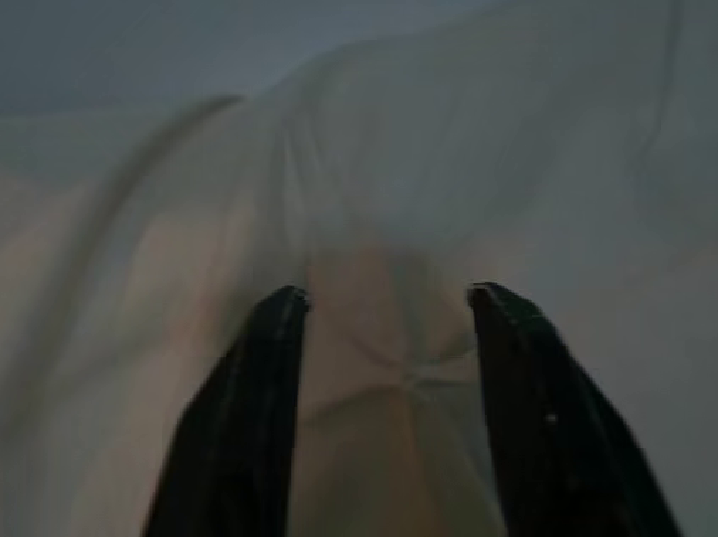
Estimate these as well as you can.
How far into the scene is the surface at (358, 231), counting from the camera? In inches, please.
5.3 in
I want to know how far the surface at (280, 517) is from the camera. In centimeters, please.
8.8 cm
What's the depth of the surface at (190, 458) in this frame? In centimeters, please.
7.2 cm
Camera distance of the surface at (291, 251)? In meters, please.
0.133 m
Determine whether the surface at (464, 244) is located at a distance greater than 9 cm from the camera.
Yes
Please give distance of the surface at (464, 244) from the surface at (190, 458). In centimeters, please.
8.4 cm
